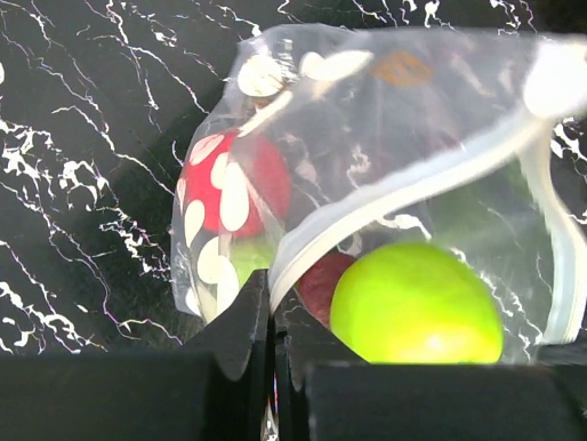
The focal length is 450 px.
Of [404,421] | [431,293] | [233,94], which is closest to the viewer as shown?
[404,421]

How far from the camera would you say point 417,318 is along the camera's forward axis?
19.5 cm

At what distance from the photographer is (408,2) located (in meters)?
0.354

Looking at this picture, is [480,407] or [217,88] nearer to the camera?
[480,407]

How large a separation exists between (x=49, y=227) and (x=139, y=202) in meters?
0.084

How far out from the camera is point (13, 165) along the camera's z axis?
1.232 feet

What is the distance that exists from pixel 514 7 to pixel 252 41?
0.672 ft

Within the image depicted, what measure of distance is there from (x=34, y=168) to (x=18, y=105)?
56mm

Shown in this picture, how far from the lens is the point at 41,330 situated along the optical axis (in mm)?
374

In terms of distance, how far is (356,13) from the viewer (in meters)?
0.355

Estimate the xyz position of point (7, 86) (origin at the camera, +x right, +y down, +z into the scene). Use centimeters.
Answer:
(-24.8, -11.6, 37.6)

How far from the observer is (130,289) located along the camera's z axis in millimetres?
368

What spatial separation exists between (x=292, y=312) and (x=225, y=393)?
64 mm

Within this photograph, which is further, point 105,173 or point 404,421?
point 105,173

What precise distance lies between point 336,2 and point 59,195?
0.917ft

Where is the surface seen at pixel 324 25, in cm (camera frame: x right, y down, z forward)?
(2.5, -15.4, 35.5)

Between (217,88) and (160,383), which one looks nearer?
(160,383)

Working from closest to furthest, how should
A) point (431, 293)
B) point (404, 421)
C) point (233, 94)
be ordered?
point (404, 421)
point (431, 293)
point (233, 94)

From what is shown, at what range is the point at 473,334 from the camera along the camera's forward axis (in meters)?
0.194

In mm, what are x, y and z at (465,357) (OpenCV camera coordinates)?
(74, 59, 192)

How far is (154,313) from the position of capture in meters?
0.367

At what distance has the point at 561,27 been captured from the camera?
346 millimetres

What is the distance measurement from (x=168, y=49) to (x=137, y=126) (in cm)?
6.8
